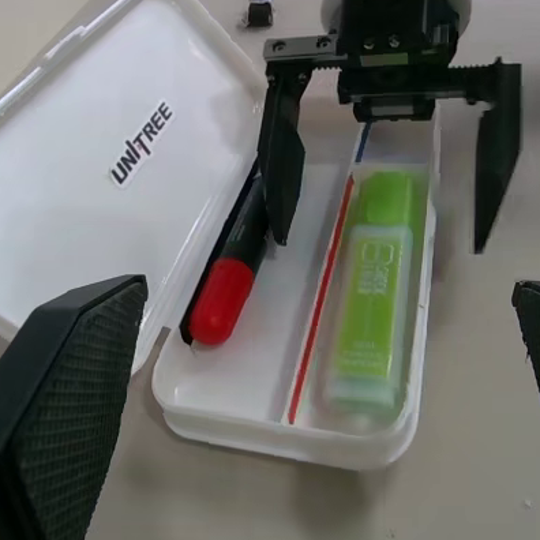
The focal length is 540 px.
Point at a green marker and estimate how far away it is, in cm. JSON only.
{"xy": [364, 379], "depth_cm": 17.8}
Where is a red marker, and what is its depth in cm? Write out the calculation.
Position in the image: (228, 287)
Edge pixels: (220, 256), (255, 271)
Span in pixels = sqrt((255 - 220)^2 + (271 - 256)^2) = 38 px
Real span ≈ 1.5 cm
Distance from the camera = focal length * real span / span in pixels = 540 * 1.5 / 38 = 21.3 cm
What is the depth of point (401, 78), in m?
0.22
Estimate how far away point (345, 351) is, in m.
0.19
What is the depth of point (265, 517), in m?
0.16
